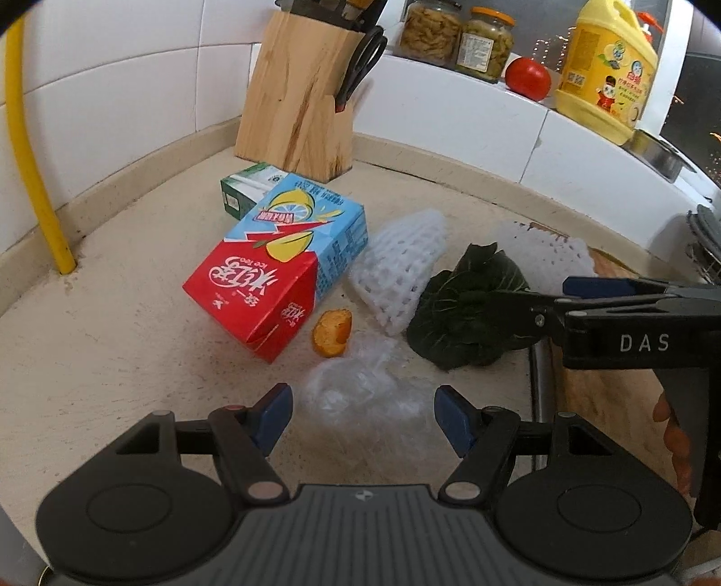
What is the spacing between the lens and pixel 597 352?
103 millimetres

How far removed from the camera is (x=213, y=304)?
0.582 ft

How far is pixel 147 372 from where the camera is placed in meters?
0.18

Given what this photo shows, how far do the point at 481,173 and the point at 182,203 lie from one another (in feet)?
1.28

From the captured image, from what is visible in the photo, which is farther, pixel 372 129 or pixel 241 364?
pixel 372 129

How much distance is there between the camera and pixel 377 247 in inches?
8.69

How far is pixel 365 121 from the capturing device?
0.43 metres

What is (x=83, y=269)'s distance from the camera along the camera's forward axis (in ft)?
0.73

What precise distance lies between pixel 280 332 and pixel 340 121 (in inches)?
11.90

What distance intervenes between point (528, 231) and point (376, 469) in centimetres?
21.9

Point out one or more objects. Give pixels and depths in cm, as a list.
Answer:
- red-and-blue carton [280,266]: 18.5 cm
- peel [332,332]: 20.7 cm
- counter [112,361]: 17.6 cm
- green-and-white carton [246,189]: 27.4 cm

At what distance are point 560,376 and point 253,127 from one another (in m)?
0.44

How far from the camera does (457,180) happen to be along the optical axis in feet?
1.46

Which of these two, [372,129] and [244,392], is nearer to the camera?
[244,392]

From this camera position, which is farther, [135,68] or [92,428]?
[135,68]

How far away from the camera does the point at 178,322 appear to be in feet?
0.69

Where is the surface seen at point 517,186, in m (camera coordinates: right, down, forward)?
(0.223, -0.184, 0.423)

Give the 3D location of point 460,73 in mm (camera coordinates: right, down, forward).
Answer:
(142, -349, 380)
